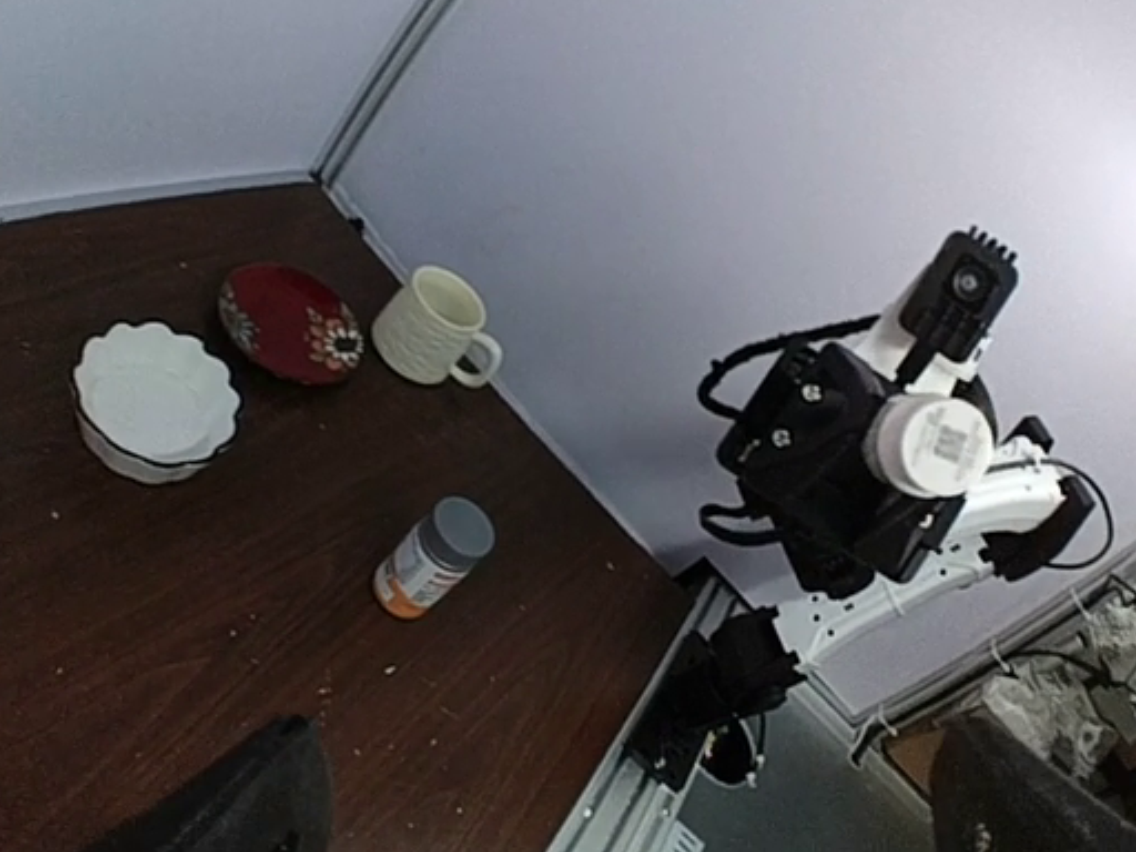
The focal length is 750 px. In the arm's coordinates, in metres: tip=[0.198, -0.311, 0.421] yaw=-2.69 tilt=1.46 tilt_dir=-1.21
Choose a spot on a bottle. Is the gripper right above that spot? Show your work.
Bottle: at (451, 542)
Going straight down, the gripper lands: below the image
Gap right in the image ≈ 0.068 m
Gap up in the image ≈ 0.317 m
Image right, in the arm's axes = (cos(yaw), sin(yaw)) = (cos(-2.69), sin(-2.69)) = (-0.900, -0.436)
Image up, in the arm's axes = (-sin(yaw), cos(yaw)) = (0.436, -0.900)
Move = gap right × image right + gap up × image up = 0.068 × (-0.900, -0.436) + 0.317 × (0.436, -0.900) = (0.077, -0.315) m
Target = tip + move = (0.198, -0.311) + (0.077, -0.315) = (0.275, -0.626) m
Length of the move = √(0.077² + (-0.315)²) = 0.324 m
Lined up (within 0.02 m)? 0.324 ≥ 0.02, so no
